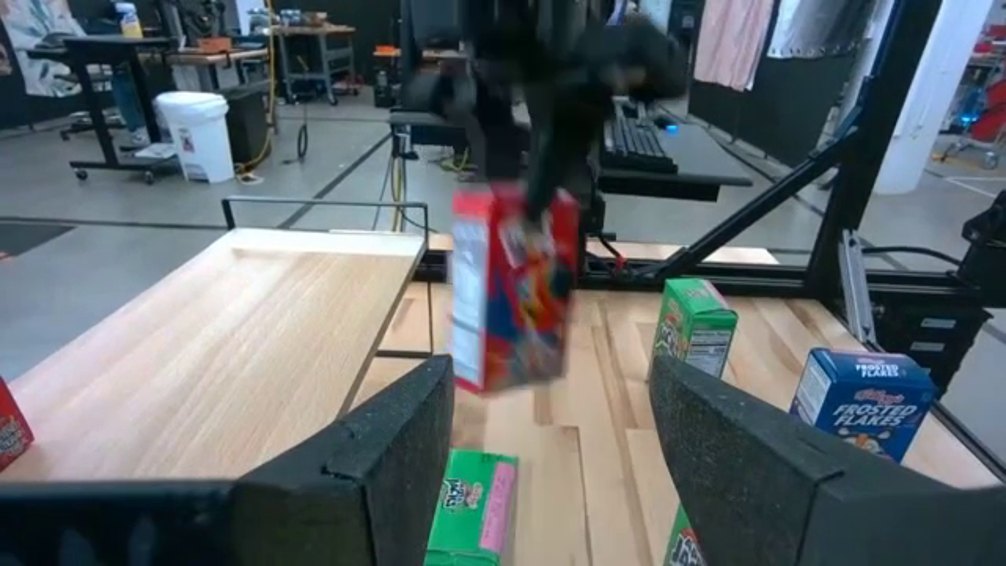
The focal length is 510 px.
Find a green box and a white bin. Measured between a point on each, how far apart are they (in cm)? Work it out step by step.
Green box: at (697, 324), depth ≈ 43.8 cm
White bin: at (194, 110), depth ≈ 345.5 cm
Gap in the image plane ≈ 262.4 cm
Depth gap = 345.5 − 43.8 = 301.7 cm
Straight-line distance = √(gap in the image plane² + depth gap²) = √(262.4² + 301.7²) = 399.8 cm
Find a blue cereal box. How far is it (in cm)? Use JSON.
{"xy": [865, 398], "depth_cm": 36.5}
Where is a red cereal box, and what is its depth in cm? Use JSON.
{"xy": [11, 417], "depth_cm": 23.9}
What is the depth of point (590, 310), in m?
0.67
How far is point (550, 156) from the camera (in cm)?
29.7
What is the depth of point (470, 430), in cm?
47.4
